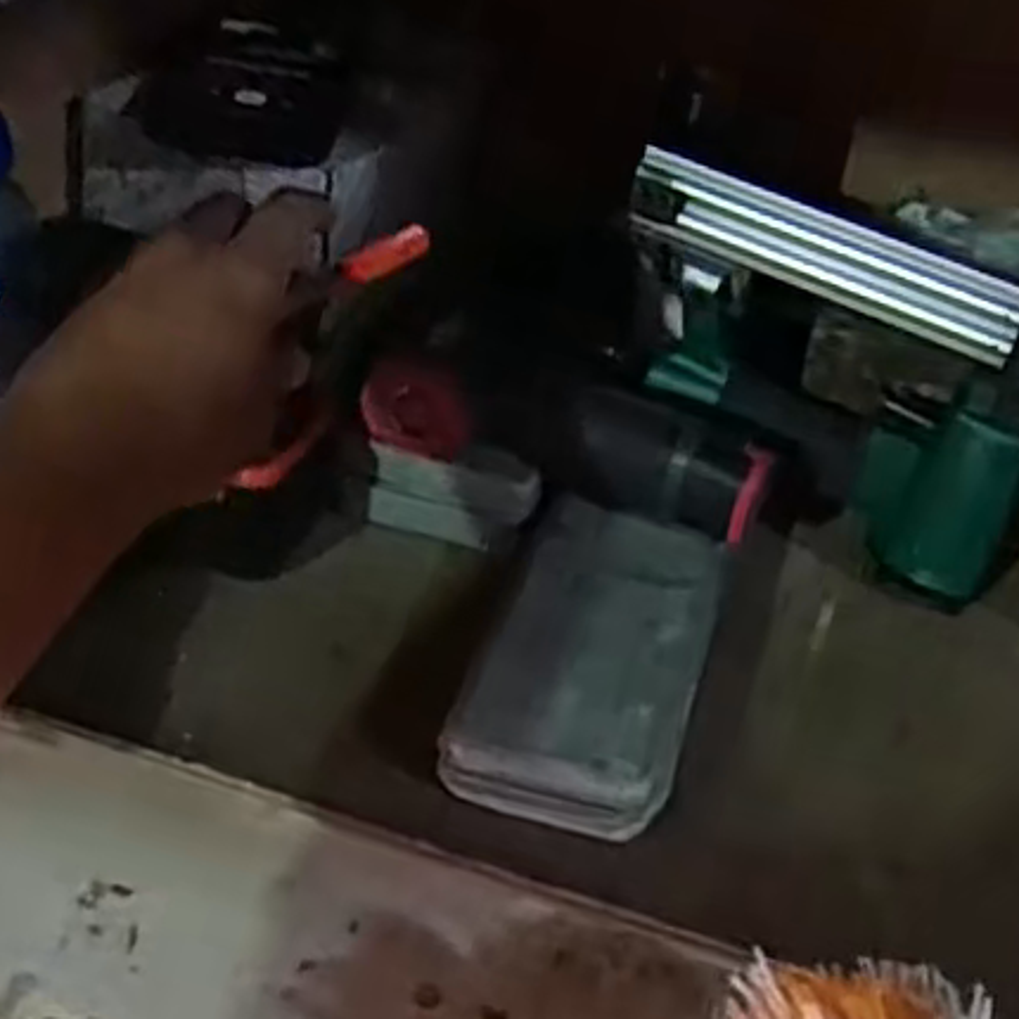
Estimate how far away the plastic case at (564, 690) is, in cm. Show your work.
Endpoints: (628, 513), (537, 823)
Real size ≈ 13.8 cm
Size in the image = √((628 − 537)² + (823 − 513)²) = 323 px
Focal length ≈ 1370 px
Depth = focal length × real size ÷ size in the image = 1370 × 13.8 ÷ 323 = 58.5 cm
